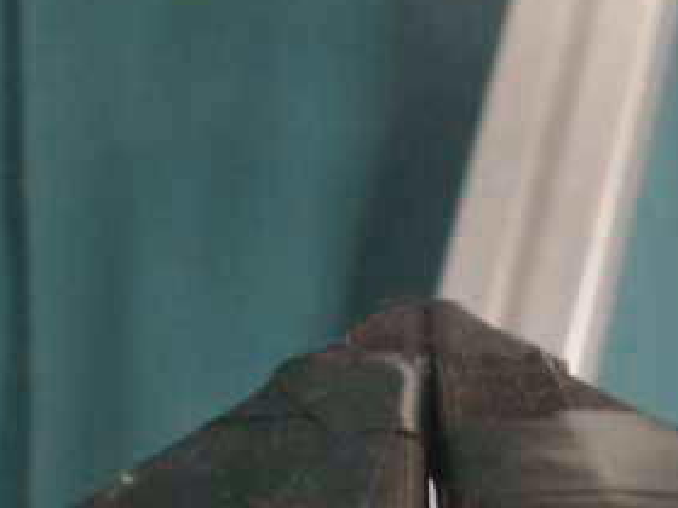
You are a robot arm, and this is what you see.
[request] The spot at (437, 182) is how far from the camera? Answer in centimeters. Roughly is fine.
[reply] about 37 centimeters
[request] What's the distance to the spot at (342, 185) from the camera position? Answer in centimeters. Roughly is fine.
[reply] about 38 centimeters
[request] Find the distance between the spot at (18, 146) and the spot at (342, 185). Answer in centimeters. Roughly is fine.
[reply] about 9 centimeters
[request] distance from camera to the spot at (18, 146)? Answer in centimeters. Roughly is fine.
[reply] about 40 centimeters
[request] How far away does the spot at (141, 306) sit from the point where this was shot? Answer in centimeters. Roughly is fine.
[reply] about 38 centimeters
